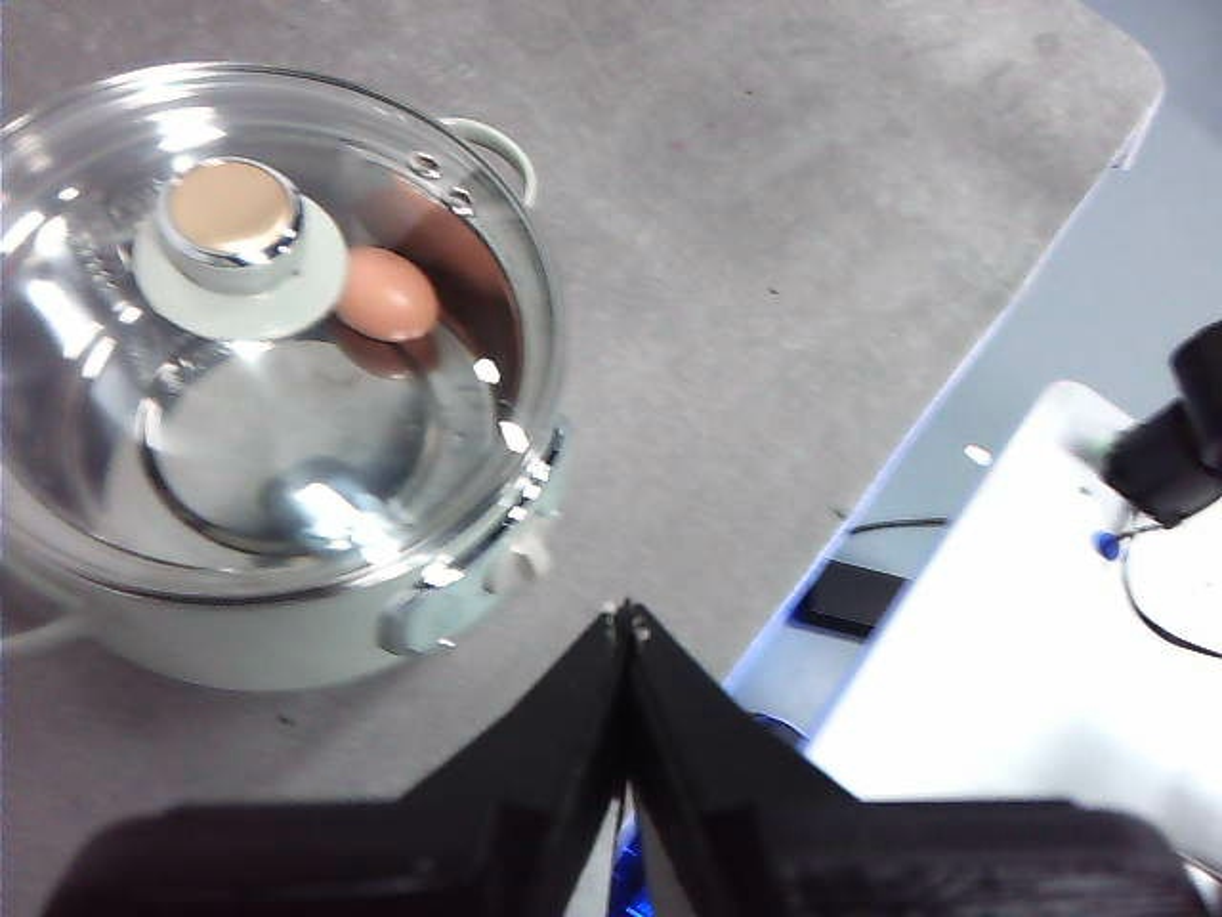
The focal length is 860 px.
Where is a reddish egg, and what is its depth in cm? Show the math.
Position in the image: (388, 304)
Opposite edges: (381, 338), (401, 256)
Apparent size = sqrt((401 - 381)^2 + (338 - 256)^2) = 84 px
Real size ≈ 4.2 cm
Depth = focal length * real size / apparent size = 860 * 4.2 / 84 = 43.0 cm
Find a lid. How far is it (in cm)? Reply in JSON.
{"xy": [214, 444], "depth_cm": 44.1}
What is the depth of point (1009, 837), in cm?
5.4
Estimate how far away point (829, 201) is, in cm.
63.7
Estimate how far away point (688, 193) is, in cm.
61.2
